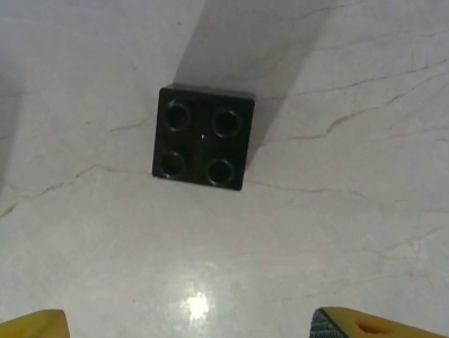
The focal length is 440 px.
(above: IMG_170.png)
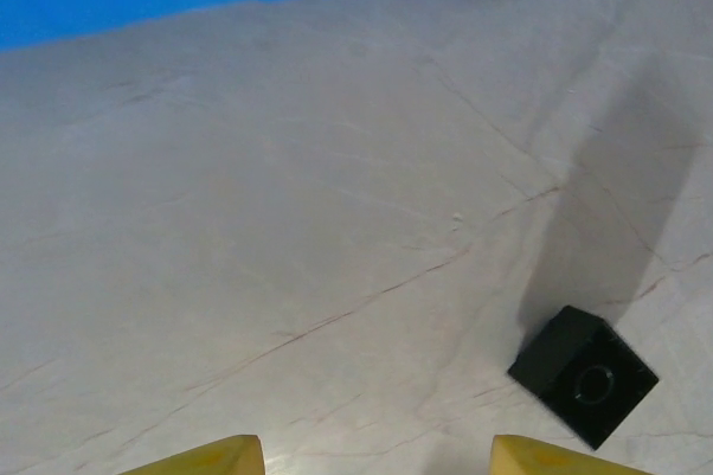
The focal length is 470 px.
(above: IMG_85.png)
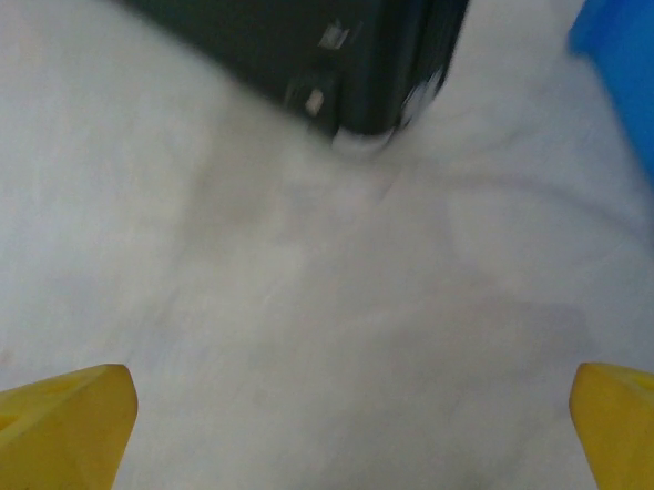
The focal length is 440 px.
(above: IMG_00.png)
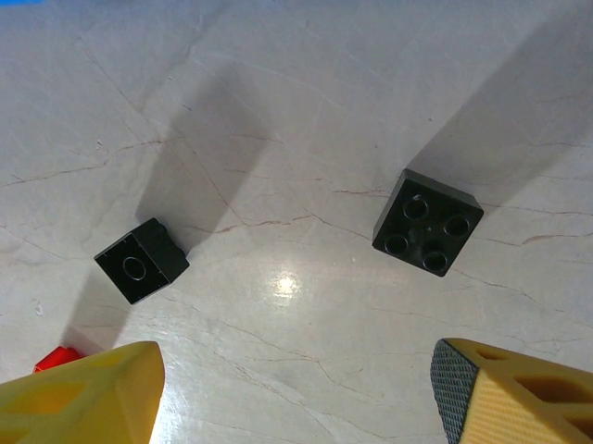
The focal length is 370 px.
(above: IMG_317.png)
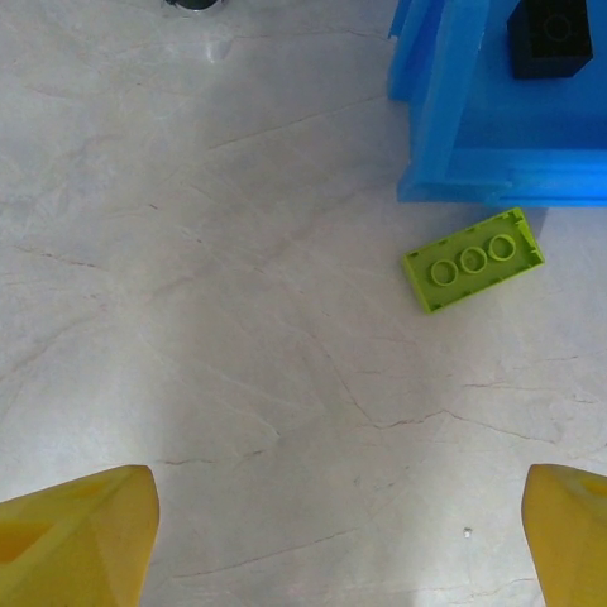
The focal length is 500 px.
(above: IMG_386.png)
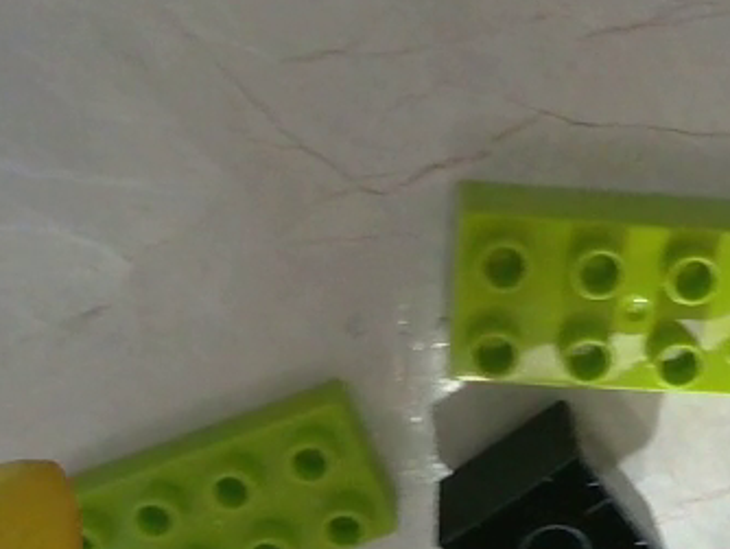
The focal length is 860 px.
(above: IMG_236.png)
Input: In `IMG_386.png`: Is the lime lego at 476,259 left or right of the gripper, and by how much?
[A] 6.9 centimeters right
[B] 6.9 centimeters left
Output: [A]
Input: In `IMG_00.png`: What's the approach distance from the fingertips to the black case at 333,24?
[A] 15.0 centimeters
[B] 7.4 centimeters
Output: [B]
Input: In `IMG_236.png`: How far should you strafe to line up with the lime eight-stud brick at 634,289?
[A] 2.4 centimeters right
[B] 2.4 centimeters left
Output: [A]
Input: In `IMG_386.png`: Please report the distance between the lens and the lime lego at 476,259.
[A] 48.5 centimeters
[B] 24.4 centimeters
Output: [B]
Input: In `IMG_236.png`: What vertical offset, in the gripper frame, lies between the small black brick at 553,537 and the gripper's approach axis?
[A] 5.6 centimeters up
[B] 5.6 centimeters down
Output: [B]
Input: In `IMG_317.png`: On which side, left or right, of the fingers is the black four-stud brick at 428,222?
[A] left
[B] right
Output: [B]
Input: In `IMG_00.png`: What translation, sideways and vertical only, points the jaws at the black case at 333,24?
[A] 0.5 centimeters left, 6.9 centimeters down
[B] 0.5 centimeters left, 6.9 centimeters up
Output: [B]
